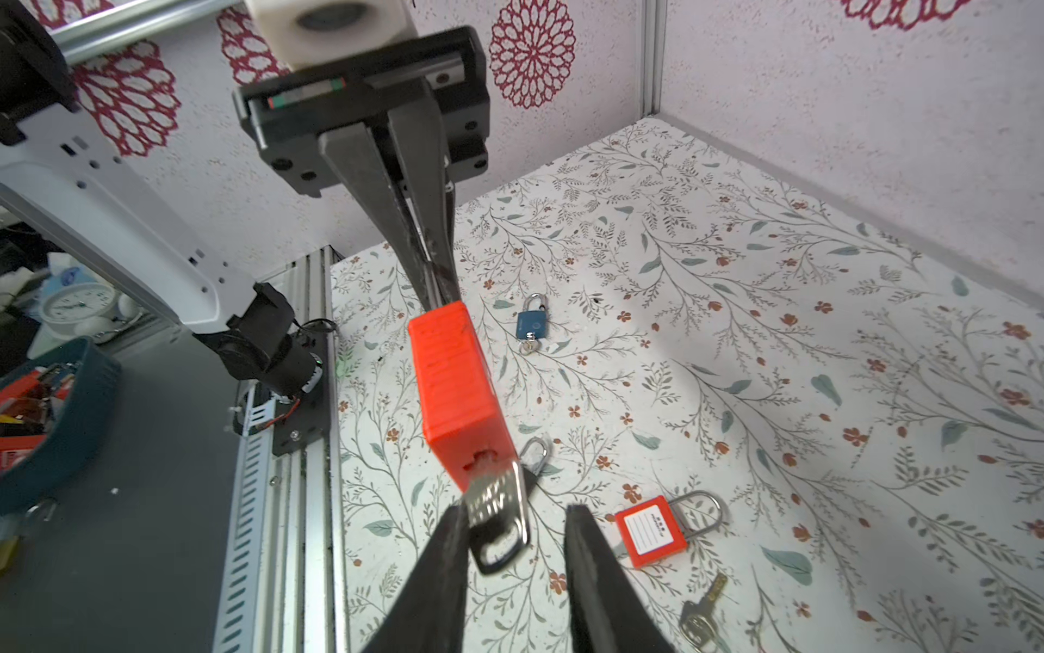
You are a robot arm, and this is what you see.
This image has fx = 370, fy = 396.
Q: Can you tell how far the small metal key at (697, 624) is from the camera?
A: About 27.3 centimetres
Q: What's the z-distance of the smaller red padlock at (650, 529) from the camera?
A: About 30.0 centimetres
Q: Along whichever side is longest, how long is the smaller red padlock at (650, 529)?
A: About 9.4 centimetres
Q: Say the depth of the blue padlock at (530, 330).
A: About 46.7 centimetres
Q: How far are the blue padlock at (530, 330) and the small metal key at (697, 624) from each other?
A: About 30.2 centimetres
